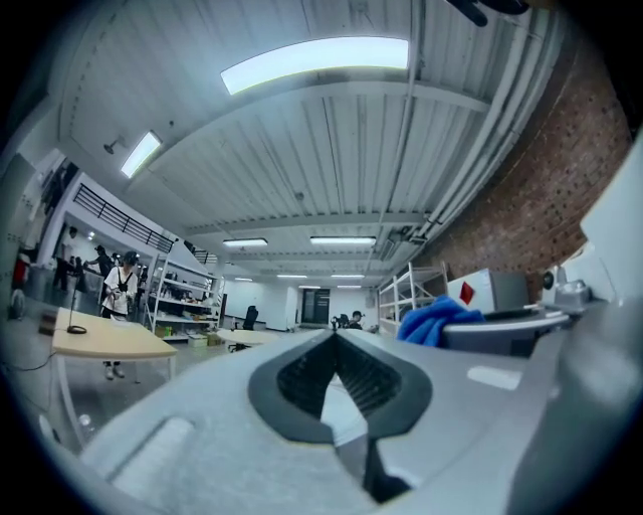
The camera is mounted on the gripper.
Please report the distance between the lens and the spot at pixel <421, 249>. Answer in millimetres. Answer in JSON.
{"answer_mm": 2776}
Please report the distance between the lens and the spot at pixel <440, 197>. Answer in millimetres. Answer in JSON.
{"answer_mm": 1858}
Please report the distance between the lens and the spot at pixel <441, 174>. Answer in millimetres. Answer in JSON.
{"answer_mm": 1517}
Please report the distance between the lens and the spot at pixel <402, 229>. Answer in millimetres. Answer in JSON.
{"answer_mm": 2845}
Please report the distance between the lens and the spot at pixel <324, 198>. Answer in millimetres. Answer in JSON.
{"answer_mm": 2195}
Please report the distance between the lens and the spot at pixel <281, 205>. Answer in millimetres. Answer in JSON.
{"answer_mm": 2370}
